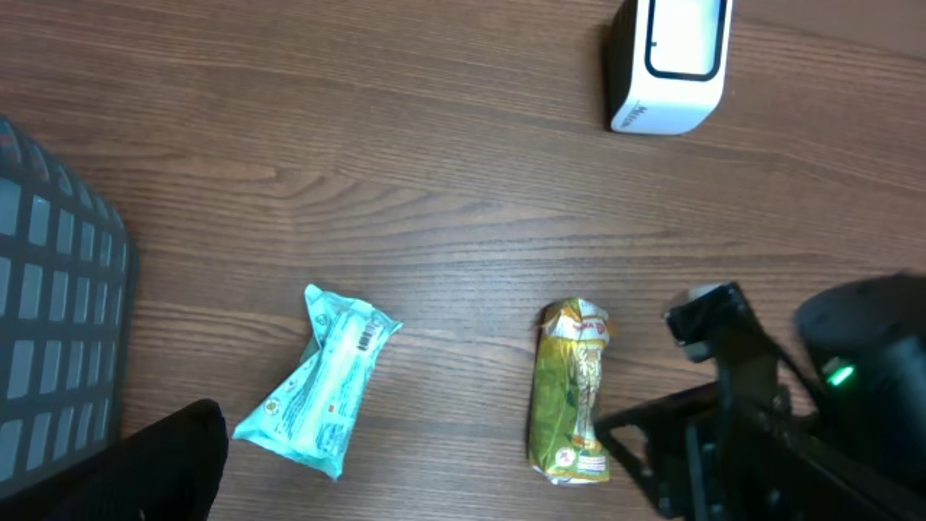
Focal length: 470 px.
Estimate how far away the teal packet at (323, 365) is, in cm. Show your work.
Real size ≈ 12.2 cm
Edge pixels: (286, 456), (351, 298)
Size in the image = √((351 - 286)² + (456 - 298)²) = 171 px
Distance = focal length × real size / size in the image = 470 × 12.2 / 171 = 33.5 cm
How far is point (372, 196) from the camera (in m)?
0.408
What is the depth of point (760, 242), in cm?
46.6
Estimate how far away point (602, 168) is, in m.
0.451
